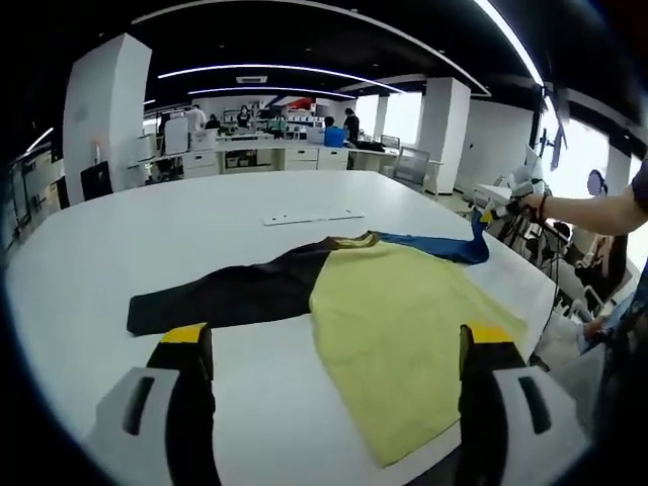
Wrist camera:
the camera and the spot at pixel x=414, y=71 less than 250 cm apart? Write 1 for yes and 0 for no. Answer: 0
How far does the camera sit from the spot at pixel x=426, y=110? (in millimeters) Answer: 3715 mm
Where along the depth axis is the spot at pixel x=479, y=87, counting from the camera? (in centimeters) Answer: 289.3 cm
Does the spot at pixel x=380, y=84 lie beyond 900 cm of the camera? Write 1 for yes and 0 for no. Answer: 0
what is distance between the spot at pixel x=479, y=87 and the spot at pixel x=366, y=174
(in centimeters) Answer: 446.0 cm
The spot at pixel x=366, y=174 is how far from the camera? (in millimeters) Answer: 1176 mm
